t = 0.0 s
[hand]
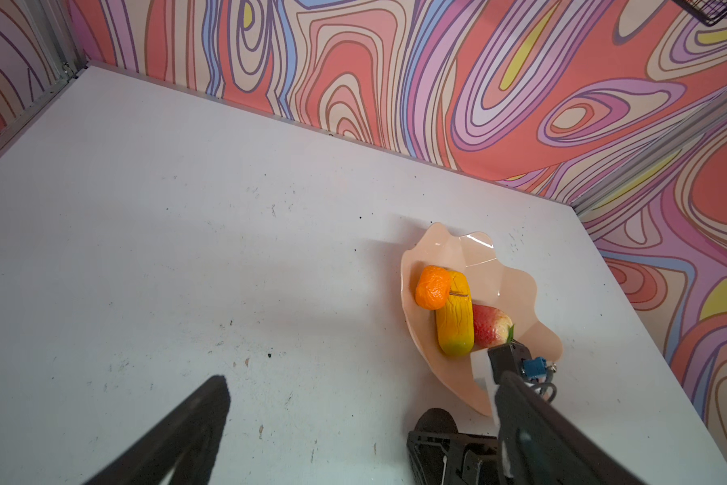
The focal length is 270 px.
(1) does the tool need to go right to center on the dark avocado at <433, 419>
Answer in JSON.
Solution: {"answer": true}
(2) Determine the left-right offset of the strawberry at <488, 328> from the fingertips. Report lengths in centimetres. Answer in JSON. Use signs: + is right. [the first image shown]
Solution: {"right_cm": 18.4}
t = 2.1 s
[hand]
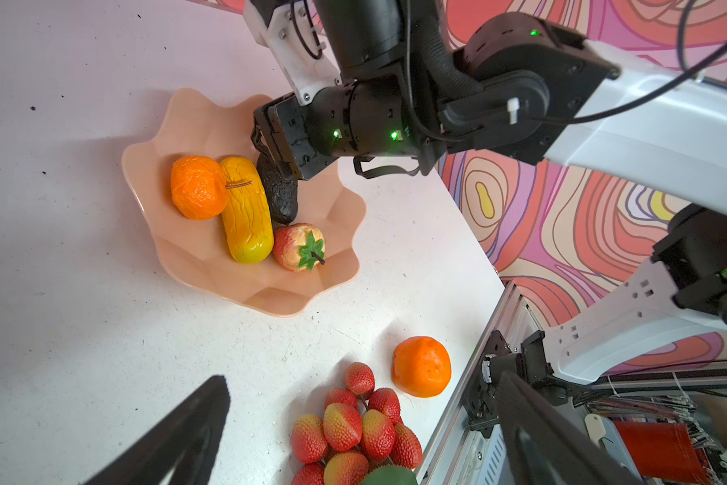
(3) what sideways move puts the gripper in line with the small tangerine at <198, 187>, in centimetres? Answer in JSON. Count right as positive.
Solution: {"right_cm": -14.5}
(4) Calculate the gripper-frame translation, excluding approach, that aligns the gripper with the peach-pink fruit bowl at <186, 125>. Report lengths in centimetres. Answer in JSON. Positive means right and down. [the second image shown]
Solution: {"right_cm": -17.5, "down_cm": -5.9}
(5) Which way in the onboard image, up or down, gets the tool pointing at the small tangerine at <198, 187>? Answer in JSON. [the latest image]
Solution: {"answer": "up"}
